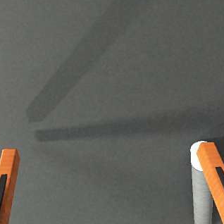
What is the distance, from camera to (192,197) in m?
0.181

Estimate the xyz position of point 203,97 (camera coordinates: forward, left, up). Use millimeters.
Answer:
(116, -38, 6)

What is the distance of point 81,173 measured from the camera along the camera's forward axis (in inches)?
5.75

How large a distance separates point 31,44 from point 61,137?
4.9cm

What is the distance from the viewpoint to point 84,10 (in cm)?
8.2

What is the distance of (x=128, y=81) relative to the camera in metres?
0.105

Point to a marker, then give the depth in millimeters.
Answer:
[200,194], 156 millimeters

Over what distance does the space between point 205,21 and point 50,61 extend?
0.053m

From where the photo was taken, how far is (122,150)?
0.447 feet

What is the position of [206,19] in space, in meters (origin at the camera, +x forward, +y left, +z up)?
(0.090, -0.030, 0.030)

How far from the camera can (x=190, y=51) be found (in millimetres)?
98

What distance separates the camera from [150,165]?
14.9 cm

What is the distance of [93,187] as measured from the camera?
0.158m
